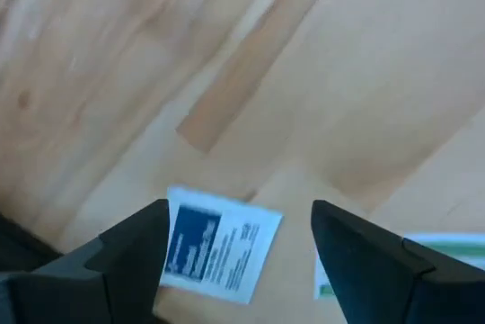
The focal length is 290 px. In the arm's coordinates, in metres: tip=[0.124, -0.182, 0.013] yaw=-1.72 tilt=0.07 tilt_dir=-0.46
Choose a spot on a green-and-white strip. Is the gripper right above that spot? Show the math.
Green-and-white strip: pixel (461, 242)
Going straight down, the gripper lands at: (241, 198)
Error right in the image ~ 0.097 m
Error up in the image ~ -0.021 m
Image right, in the arm's axes = (cos(yaw), sin(yaw)) = (cos(-1.72), sin(-1.72)) = (-0.149, -0.989)
Image up, in the arm's axes = (-sin(yaw), cos(yaw)) = (0.989, -0.149)
Move = error right * image right + error up * image up = 0.097 * (-0.149, -0.989) + (-0.021) * (0.989, -0.149) = (-0.035, -0.093) m
New position = tip + move = (0.124, -0.182) + (-0.035, -0.093) = (0.089, -0.275) m
Distance to move = sqrt((-0.035)**2 + (-0.093)**2) = 0.099 m
Lined up (within 0.02 m)? 0.099 >= 0.02, so no
